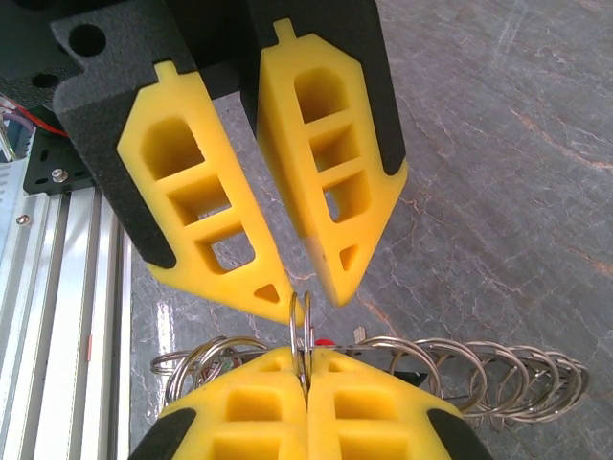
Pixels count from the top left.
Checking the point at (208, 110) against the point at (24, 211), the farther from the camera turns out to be the point at (24, 211).
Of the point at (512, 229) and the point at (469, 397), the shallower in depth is the point at (469, 397).
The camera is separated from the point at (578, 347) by 253 millimeters.
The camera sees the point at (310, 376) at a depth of 76 millimeters.
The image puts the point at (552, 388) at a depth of 219 millimeters.
